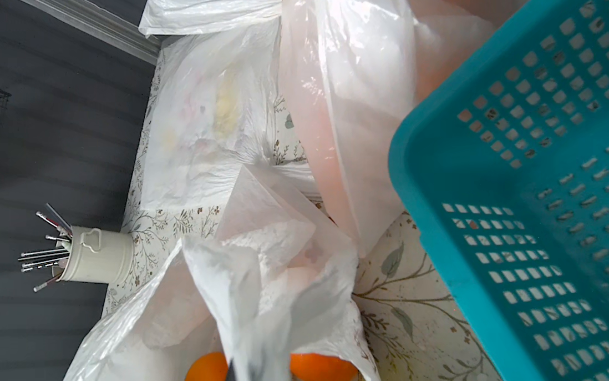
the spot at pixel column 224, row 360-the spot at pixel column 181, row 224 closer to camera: the spot at pixel column 224, row 360
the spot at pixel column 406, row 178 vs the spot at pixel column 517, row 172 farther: the spot at pixel column 517, row 172
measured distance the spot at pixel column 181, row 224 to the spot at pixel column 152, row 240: 3.6 inches
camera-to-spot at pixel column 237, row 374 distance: 3.3 inches
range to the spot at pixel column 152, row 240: 25.4 inches
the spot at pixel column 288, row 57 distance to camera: 10.5 inches
